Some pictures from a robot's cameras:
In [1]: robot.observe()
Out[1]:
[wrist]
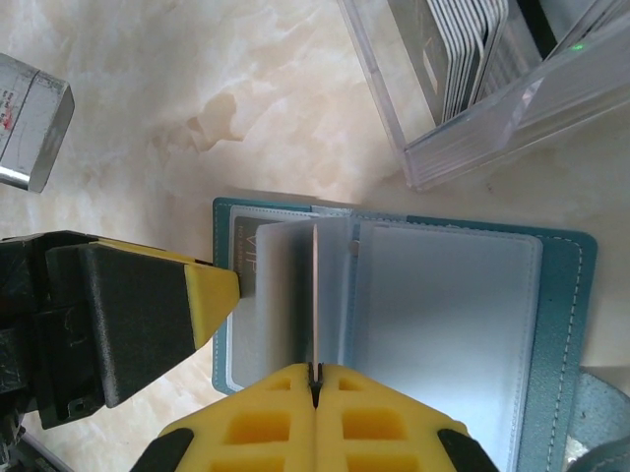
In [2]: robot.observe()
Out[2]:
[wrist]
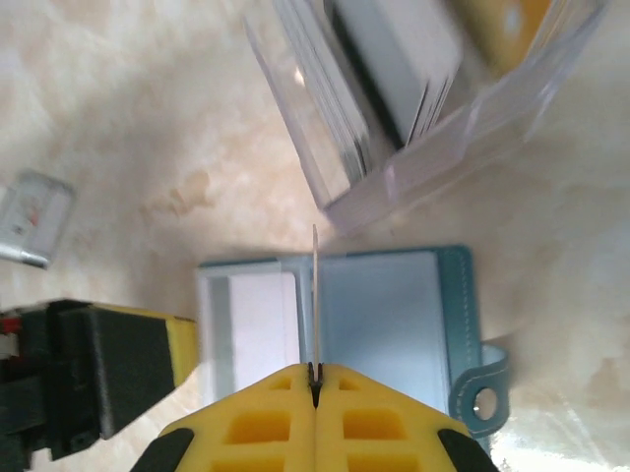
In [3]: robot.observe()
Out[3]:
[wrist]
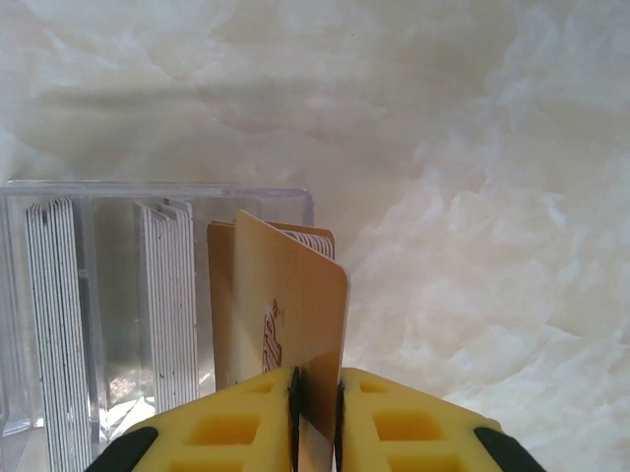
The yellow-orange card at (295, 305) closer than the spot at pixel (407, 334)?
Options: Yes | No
Yes
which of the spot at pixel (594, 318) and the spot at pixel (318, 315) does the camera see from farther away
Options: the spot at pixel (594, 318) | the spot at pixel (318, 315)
the spot at pixel (594, 318)
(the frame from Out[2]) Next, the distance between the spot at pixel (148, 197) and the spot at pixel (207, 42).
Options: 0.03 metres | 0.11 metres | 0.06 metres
0.11 metres
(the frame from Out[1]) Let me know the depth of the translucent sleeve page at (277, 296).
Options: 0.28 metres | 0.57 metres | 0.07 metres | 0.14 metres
0.14 metres
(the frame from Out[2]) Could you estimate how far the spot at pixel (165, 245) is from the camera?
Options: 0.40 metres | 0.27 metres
0.27 metres
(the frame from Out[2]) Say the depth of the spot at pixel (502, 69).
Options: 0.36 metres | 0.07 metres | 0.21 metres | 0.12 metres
0.12 metres
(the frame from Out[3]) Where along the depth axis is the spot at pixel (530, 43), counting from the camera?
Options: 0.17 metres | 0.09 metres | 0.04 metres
0.17 metres
